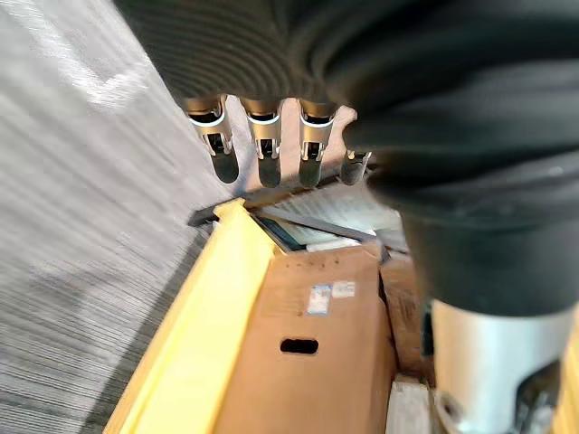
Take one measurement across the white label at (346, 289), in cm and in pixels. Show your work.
Real span ≈ 4.3 cm
Endpoints: (332, 289), (355, 289)
Apparent span = 355 − 332 = 23 px
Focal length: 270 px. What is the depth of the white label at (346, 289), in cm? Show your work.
Distance = focal length × real span / apparent span = 270 × 4.3 / 23 = 50.5 cm
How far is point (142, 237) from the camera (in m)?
0.624
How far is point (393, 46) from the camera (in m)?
0.046
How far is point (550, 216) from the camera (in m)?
0.042
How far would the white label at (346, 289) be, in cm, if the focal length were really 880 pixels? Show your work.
Distance = focal length × real span / apparent span = 880 × 4.3 / 23 = 164.5 cm
